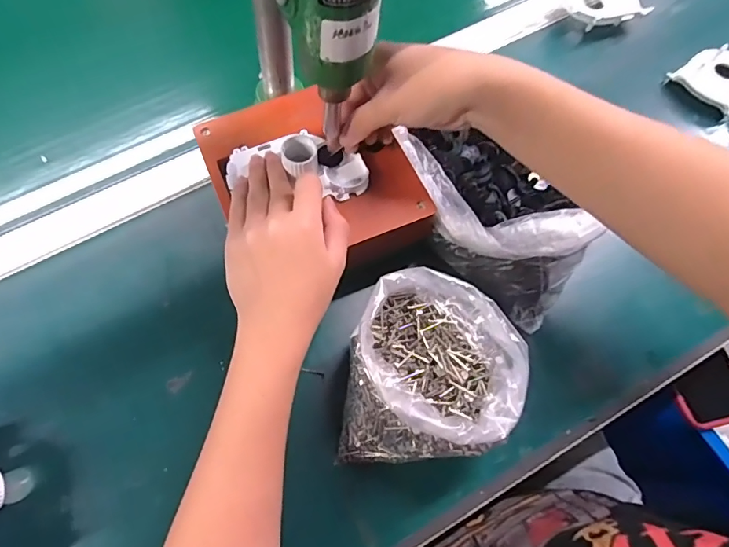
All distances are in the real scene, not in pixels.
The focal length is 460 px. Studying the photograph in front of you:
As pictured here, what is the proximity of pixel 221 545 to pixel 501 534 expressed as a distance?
0.633 ft

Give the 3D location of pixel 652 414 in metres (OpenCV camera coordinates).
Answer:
(0.327, 0.162, 0.583)

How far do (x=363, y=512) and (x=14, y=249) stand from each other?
1.721 feet

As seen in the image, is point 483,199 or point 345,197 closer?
point 345,197

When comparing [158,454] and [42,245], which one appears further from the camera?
[42,245]

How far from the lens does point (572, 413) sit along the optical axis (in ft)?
1.276

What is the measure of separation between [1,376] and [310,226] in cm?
29.6

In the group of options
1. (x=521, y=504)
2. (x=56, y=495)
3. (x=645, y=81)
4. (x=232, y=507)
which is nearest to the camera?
(x=232, y=507)

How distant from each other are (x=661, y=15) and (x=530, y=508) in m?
0.513

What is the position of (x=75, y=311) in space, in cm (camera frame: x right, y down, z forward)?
(-25.4, 3.3, 38.0)

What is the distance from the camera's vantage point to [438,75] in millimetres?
294

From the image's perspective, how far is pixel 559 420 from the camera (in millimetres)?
382

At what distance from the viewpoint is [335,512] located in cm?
33.9

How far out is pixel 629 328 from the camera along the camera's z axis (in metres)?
0.419

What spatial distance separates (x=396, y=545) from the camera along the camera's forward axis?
1.095 feet

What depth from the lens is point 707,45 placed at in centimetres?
52.8

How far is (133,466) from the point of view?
33.2 cm

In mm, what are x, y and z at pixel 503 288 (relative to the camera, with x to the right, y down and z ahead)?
(109, 12, 387)

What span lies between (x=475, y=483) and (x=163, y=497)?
229 mm

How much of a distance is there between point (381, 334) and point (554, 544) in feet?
0.509

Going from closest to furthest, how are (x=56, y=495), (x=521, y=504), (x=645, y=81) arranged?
1. (x=56, y=495)
2. (x=521, y=504)
3. (x=645, y=81)

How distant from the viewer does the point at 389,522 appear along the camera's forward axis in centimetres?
33.9
